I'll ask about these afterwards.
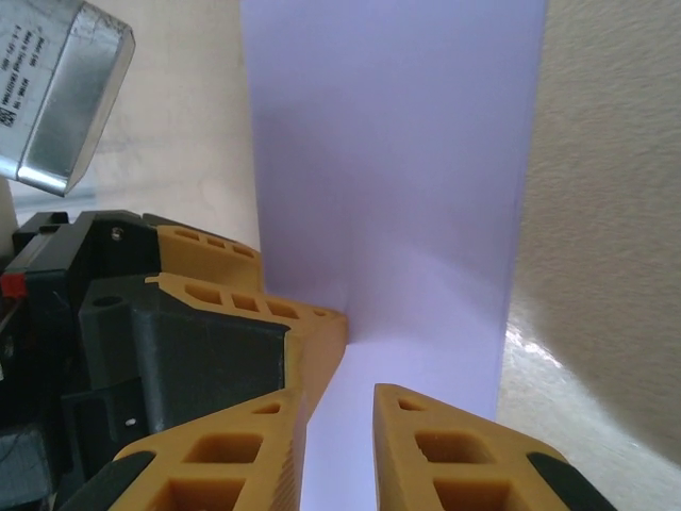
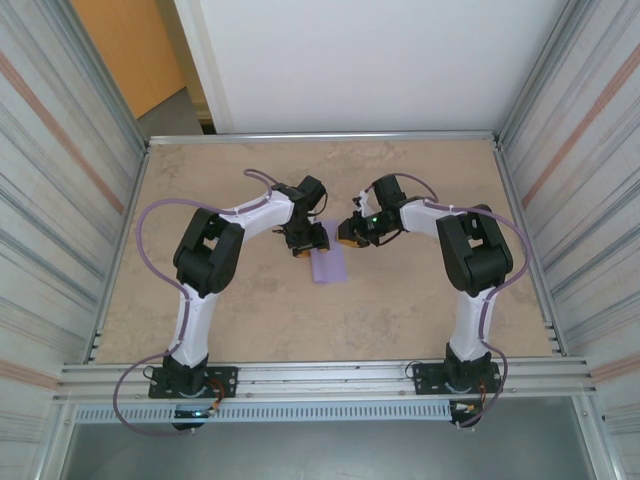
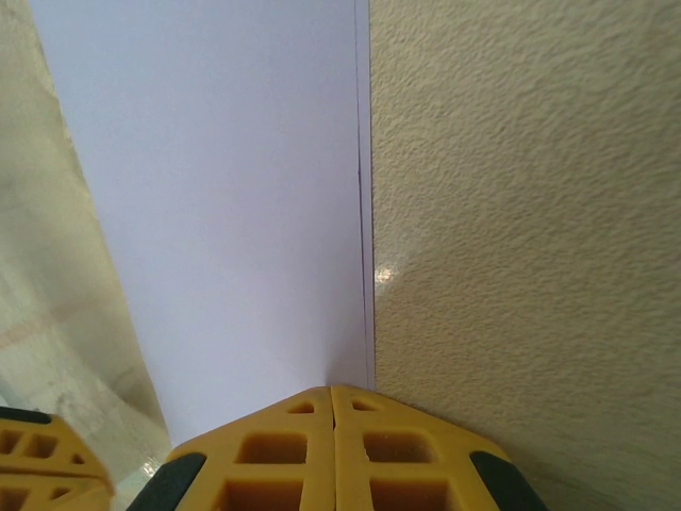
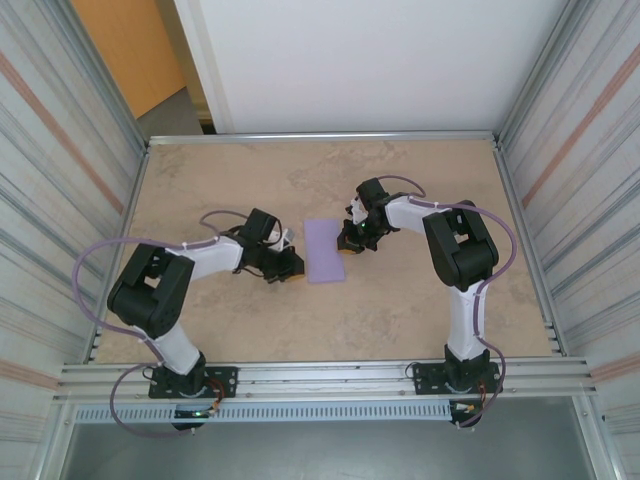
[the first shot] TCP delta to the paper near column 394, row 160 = 1.4 cm to the right; 4.3 cm up; 4.8 cm forward
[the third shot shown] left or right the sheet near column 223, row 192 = Left
